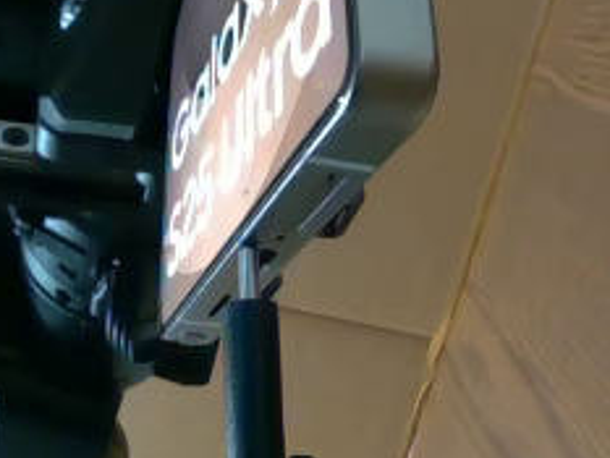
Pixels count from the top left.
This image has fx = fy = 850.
[INFO] more distant of the point at 66,74 / the point at 514,187: point at 514,187
[INFO] depth excess of the point at 98,307 over the point at 163,289 (centimeters): 9
[INFO] estimated depth of the point at 540,129 (centimeters): 68
[INFO] distance between the point at 98,307 and the point at 163,289 (centimeters): 9
[INFO] depth to the point at 561,213 (centimeters): 61
[INFO] the point at 155,27 distance from lens (centimeters): 16
[INFO] Euclidean the point at 514,187–the point at 561,213 (centimeters): 11
